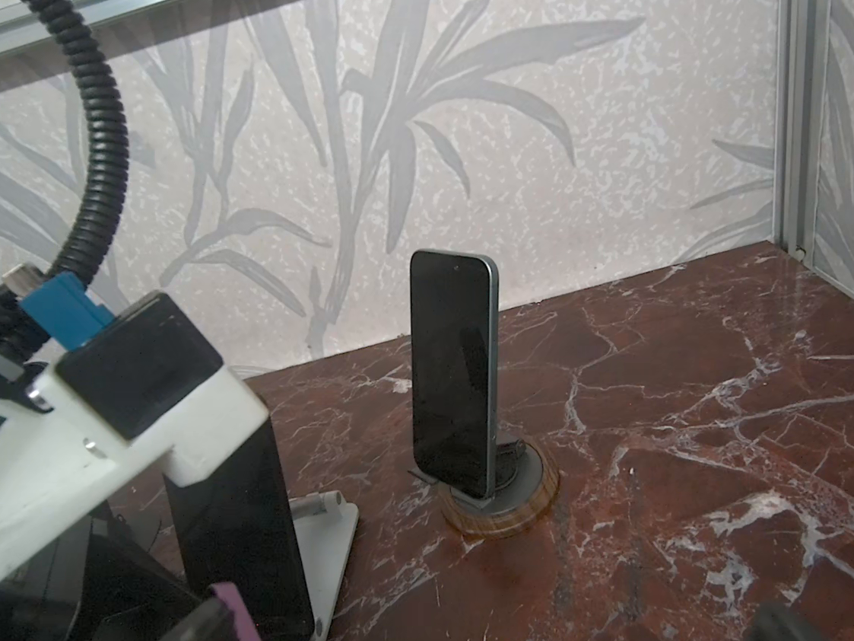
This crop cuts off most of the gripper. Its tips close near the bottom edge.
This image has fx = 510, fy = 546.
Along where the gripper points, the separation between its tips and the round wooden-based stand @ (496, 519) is 8.0 inches.
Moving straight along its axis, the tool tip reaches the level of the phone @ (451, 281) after 9.2 inches.
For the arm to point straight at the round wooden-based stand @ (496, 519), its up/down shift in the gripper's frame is 7.2 inches down.
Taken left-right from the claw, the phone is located 0.7 inches left.
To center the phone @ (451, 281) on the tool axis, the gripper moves 0.7 inches left and 1.2 inches down.
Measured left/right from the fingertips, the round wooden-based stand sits 0.4 inches right.
